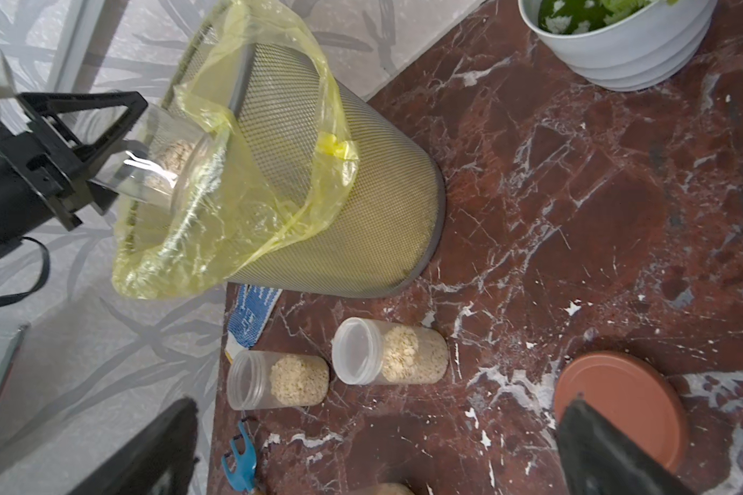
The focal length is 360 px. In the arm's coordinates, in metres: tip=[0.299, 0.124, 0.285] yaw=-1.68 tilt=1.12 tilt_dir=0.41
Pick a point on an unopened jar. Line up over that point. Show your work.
Unopened jar: at (382, 352)
Going straight down, the gripper lands at: (637, 402)
Gap right in the image ≈ -0.167 m
Gap up in the image ≈ 0.034 m
Image right, in the arm's axes = (cos(yaw), sin(yaw)) = (cos(-1.68), sin(-1.68)) = (-0.109, -0.994)
Image up, in the arm's axes = (-sin(yaw), cos(yaw)) = (0.994, -0.109)
Move = gap right × image right + gap up × image up = -0.167 × (-0.109, -0.994) + 0.034 × (0.994, -0.109) = (0.052, 0.162) m
Target = tip + move = (0.299, 0.124) + (0.052, 0.162) = (0.351, 0.286) m
Length of the move = √(0.052² + 0.162²) = 0.170 m
Lined up before moving (within 0.02 m)? 0.170 ≥ 0.02, so no
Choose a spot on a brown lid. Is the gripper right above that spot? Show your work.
Brown lid: at (622, 386)
Going straight down, the gripper lands at: (637, 402)
Gap right in the image ≈ -0.007 m
Gap up in the image ≈ 0.009 m
Image right, in the arm's axes = (cos(yaw), sin(yaw)) = (cos(-1.68), sin(-1.68)) = (-0.109, -0.994)
Image up, in the arm's axes = (-sin(yaw), cos(yaw)) = (0.994, -0.109)
Move = gap right × image right + gap up × image up = -0.007 × (-0.109, -0.994) + 0.009 × (0.994, -0.109) = (0.010, 0.006) m
Target = tip + move = (0.299, 0.124) + (0.010, 0.006) = (0.309, 0.130) m
Length of the move = √(0.010² + 0.006²) = 0.012 m
Lined up (within 0.02 m)? 0.012 < 0.02, so yes
